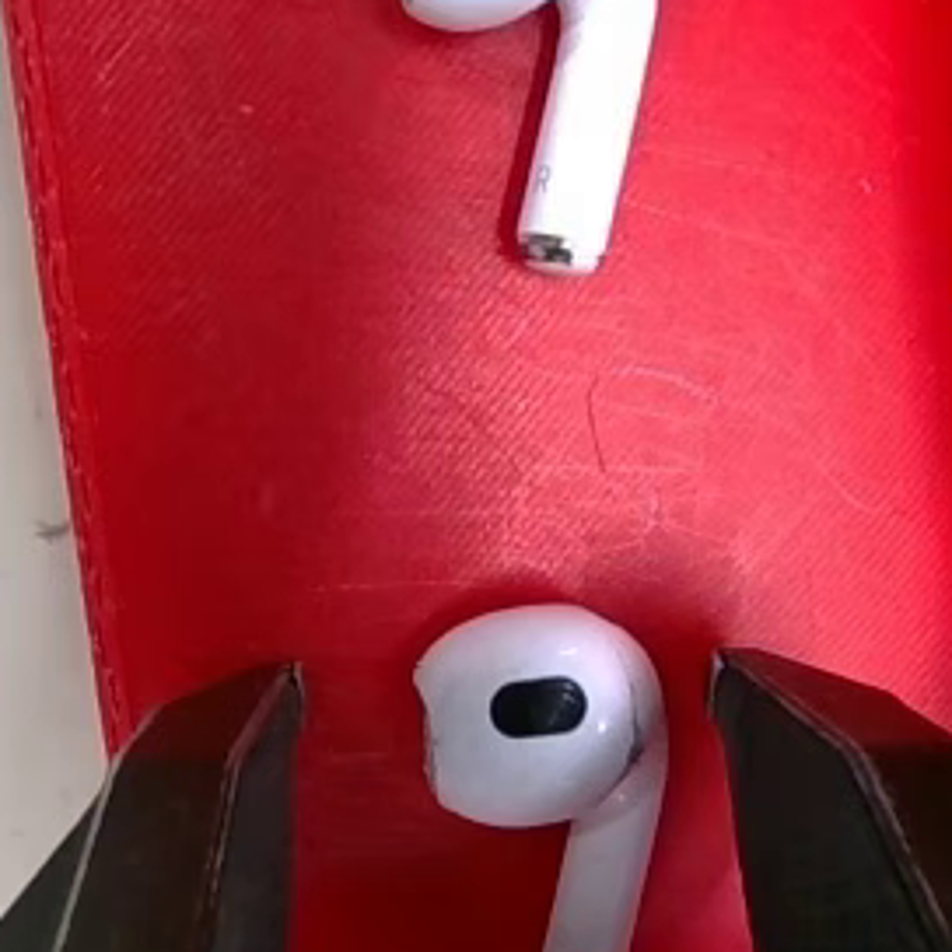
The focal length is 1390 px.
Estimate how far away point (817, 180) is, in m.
0.108
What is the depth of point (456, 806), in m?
0.107
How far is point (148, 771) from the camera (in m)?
0.076
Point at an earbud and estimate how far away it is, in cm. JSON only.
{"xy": [540, 701], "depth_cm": 10.4}
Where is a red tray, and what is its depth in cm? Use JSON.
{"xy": [922, 397], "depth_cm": 11.1}
